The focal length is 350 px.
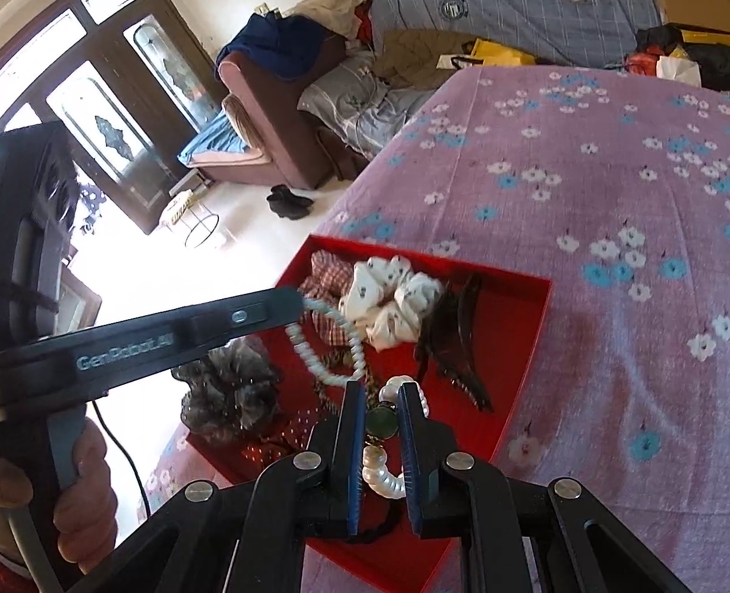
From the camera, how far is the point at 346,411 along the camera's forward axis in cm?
10.2

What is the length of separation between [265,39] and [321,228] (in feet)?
4.801

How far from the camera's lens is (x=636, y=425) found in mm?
175

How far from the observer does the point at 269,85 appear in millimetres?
1440

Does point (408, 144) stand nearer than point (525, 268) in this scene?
No

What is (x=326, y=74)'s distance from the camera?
1.557 metres

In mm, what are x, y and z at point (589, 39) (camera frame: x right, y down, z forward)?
(876, -1026, 892)

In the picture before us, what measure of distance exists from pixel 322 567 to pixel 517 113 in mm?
565

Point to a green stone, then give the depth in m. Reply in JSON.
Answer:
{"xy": [382, 423], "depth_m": 0.119}

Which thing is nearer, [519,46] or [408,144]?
[408,144]

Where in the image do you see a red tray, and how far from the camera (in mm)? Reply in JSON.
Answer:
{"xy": [505, 344], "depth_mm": 247}

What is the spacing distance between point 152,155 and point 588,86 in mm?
3543

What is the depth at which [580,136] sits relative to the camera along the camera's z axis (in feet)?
1.134

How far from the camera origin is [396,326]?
250 millimetres

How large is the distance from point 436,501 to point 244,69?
5.757 feet

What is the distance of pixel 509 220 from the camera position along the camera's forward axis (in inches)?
12.52

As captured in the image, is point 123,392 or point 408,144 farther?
point 123,392

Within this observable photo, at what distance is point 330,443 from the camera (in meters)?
0.090

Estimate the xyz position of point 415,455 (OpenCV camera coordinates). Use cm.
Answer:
(1.3, 4.0, 8.2)
